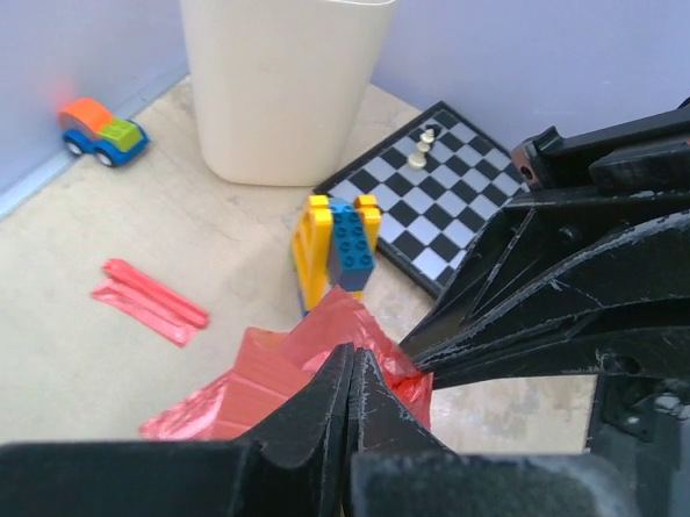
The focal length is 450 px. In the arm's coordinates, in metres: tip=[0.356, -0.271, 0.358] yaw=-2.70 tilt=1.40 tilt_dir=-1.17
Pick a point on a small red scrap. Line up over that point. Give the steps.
Small red scrap: at (130, 291)
Spot straight below the gripper: (283, 490)
Error right in the image ≈ -0.183 m
Error up in the image ≈ 0.189 m
Image right, in the arm's axes = (cos(yaw), sin(yaw)) = (cos(-2.70), sin(-2.70)) = (-0.904, -0.427)
Image up, in the arm's axes = (-sin(yaw), cos(yaw)) = (0.427, -0.904)
Move = error right · image right + error up · image up = -0.183 · (-0.904, -0.427) + 0.189 · (0.427, -0.904) = (0.246, -0.093) m
New position = tip + move = (0.356, -0.271) + (0.246, -0.093) = (0.602, -0.364) m
Length of the move = √(0.246² + (-0.093)²) = 0.263 m
Lined up already (within 0.02 m)? 0.263 ≥ 0.02, so no
